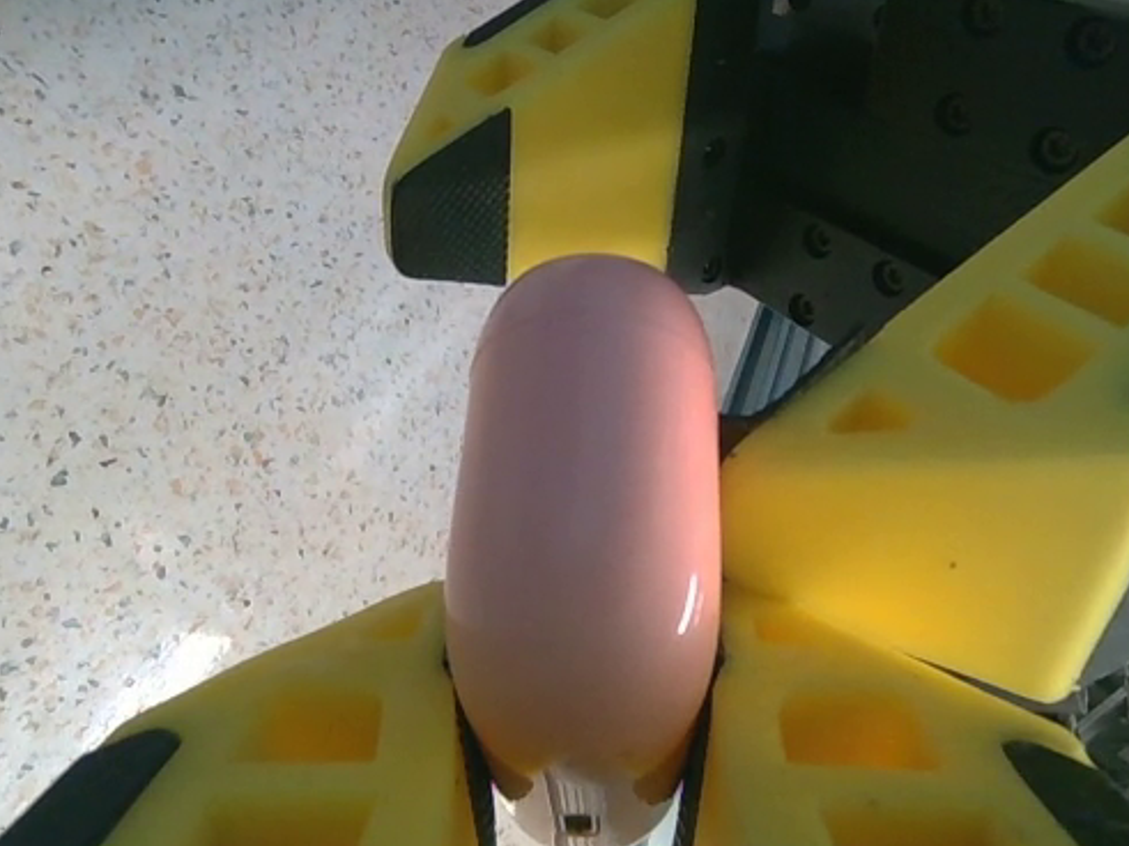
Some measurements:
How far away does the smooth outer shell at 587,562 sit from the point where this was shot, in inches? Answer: Around 2.4 inches.
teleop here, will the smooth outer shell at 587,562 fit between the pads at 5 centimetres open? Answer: Yes
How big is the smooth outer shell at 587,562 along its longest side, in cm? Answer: Around 4.0 centimetres, longest side.
